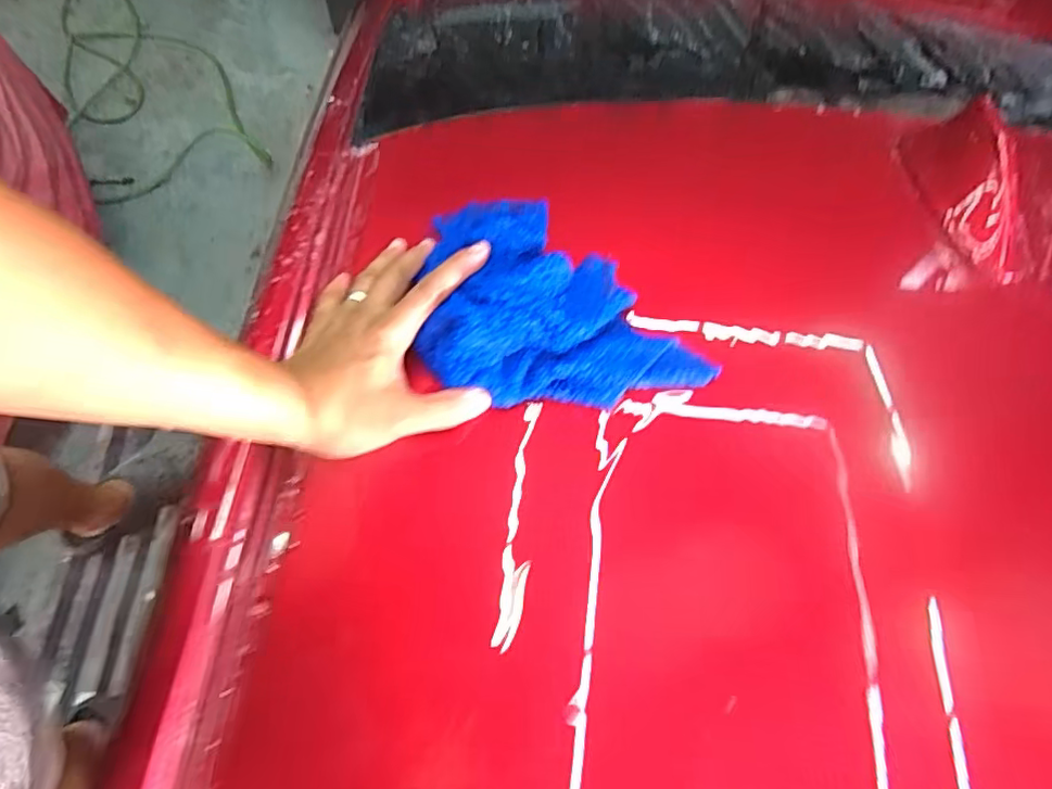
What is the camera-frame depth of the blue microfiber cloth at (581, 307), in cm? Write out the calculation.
Edge pixels: (420, 365), (717, 367)
Physical size across the line of sight ≈ 20.9 cm
Size in pixels = sqrt((717 - 420)^2 + (367 - 365)^2) = 297 px
Focal length ≈ 640 px
Depth = focal length * physical size / size in pixels = 640 * 20.9 / 297 = 45.0 cm
